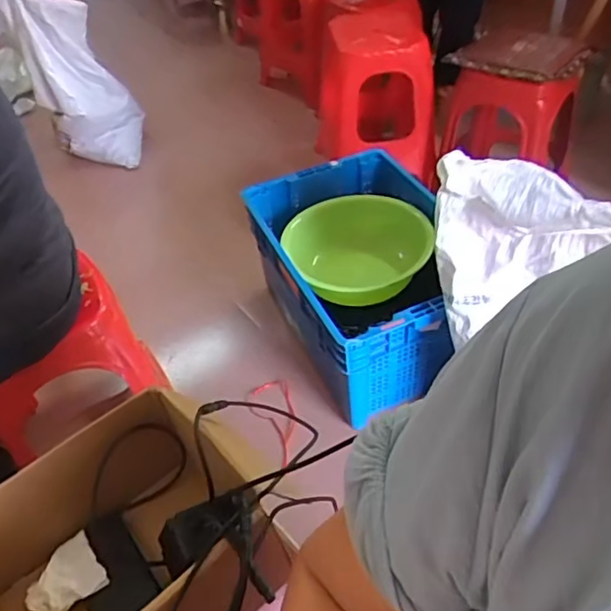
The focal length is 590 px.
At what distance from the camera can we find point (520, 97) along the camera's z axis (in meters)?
1.501

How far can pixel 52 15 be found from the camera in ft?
6.028

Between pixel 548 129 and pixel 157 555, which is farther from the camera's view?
pixel 548 129

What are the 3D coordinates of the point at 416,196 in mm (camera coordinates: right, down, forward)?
(298, -294, 1589)

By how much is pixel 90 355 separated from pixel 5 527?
1.382 feet

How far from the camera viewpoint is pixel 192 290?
86.65 inches

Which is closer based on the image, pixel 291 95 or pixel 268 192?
pixel 268 192

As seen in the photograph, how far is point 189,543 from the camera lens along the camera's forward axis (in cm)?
60.1

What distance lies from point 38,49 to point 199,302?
0.981 m

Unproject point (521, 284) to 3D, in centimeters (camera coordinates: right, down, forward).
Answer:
(37.4, -3.6, 102.3)

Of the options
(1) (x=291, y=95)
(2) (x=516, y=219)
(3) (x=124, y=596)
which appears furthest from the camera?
(1) (x=291, y=95)

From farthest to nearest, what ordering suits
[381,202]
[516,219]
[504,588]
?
[381,202] → [516,219] → [504,588]

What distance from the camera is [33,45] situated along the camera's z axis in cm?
188.3

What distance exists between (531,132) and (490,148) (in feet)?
1.407

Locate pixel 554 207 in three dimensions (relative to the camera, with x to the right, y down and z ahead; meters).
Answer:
(0.414, -0.162, 0.982)

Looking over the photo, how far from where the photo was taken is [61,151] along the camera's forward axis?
211.0cm

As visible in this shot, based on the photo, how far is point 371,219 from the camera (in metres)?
1.443

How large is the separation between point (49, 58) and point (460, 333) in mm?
1663

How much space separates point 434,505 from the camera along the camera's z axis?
256mm

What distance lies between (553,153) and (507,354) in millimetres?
1633

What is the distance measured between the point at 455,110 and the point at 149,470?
1.314 m

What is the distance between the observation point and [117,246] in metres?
2.117
